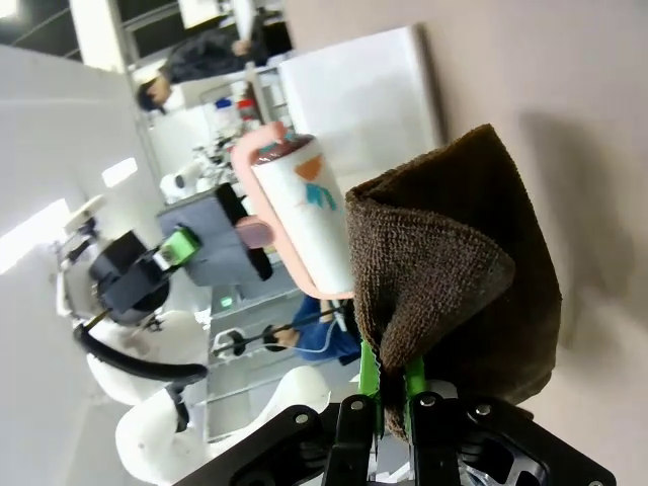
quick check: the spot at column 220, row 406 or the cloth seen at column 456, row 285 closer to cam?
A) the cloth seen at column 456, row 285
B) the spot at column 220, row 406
A
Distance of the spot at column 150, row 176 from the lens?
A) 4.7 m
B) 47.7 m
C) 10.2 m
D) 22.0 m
A
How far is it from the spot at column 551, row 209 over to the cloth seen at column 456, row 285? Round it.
0.1 m
